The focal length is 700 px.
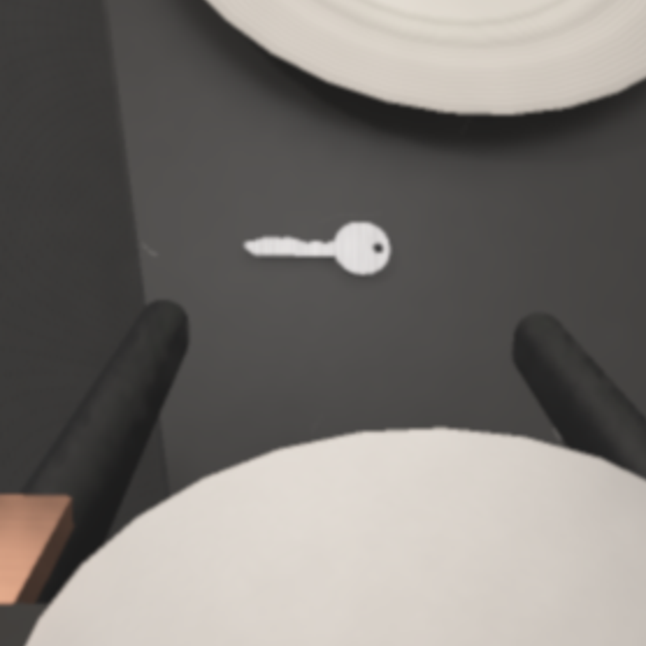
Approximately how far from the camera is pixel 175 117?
0.241 m

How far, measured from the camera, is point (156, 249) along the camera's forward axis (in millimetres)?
226

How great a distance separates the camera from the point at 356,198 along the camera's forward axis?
238 millimetres

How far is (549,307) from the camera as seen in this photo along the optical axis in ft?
0.766

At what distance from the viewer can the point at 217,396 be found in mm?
215

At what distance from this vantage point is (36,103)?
122.9 cm

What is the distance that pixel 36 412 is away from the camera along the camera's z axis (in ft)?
3.559

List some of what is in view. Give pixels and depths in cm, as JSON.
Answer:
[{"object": "key", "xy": [342, 249], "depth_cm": 22.9}]
